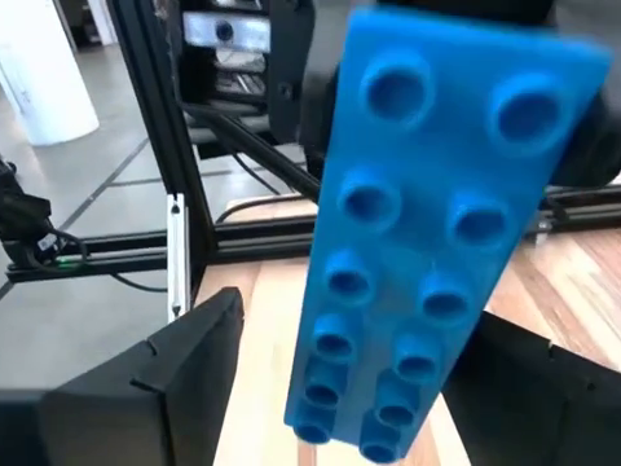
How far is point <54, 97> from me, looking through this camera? 3.57 m
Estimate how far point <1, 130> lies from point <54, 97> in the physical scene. 1.50 m
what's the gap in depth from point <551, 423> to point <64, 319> 1.74 m
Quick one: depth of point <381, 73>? 0.05 m
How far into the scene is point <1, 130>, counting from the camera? 4.50 m
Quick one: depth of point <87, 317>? 1.79 m
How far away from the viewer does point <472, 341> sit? 0.08 m
